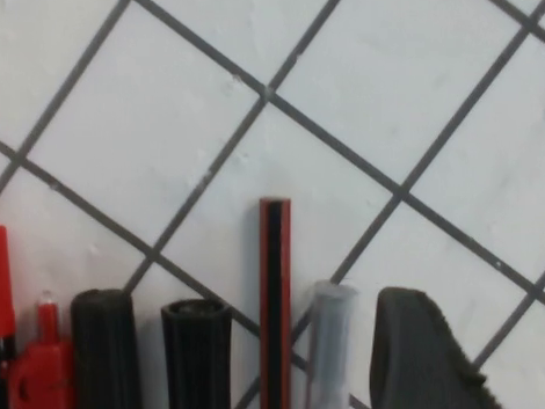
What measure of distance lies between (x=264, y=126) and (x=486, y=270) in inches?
2.49

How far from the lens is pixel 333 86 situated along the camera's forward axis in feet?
0.55

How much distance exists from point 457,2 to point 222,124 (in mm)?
61

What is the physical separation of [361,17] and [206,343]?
83mm

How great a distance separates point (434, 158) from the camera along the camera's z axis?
169 millimetres

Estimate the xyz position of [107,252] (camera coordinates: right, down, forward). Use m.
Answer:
(-0.041, 0.012, 0.171)

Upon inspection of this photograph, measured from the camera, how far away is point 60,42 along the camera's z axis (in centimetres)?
16.5

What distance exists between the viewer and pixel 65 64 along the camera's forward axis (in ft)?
0.54

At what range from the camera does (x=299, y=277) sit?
17.2 centimetres

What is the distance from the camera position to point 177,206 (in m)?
0.17

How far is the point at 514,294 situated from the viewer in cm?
17.3

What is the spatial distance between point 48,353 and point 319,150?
80 mm

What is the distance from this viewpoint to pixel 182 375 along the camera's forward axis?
0.525 ft

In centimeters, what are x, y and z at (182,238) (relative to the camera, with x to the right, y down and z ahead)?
(-2.2, 0.8, 17.1)

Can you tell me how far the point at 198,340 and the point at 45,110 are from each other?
66 millimetres

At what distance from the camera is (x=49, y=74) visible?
166 millimetres

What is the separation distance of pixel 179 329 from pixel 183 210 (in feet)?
0.10

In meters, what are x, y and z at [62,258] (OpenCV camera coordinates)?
(-0.052, 0.013, 0.171)
